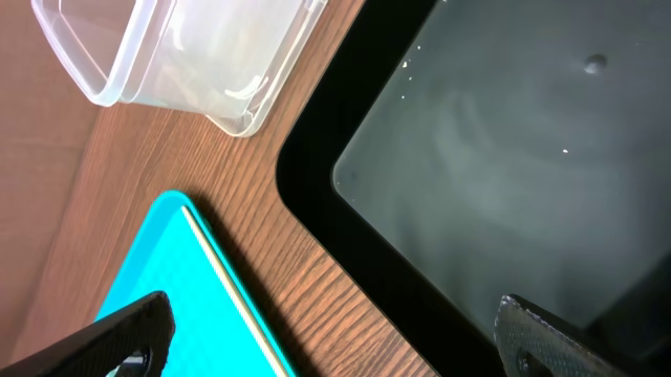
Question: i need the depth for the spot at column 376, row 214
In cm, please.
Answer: 20.0 centimeters

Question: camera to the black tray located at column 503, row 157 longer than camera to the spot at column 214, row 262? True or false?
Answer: false

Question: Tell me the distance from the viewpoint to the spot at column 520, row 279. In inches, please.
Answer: 6.1 inches

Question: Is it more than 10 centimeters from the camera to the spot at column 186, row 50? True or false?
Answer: true

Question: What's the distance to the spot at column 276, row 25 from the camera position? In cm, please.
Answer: 23.0 centimeters

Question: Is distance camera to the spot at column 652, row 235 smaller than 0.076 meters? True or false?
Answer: false

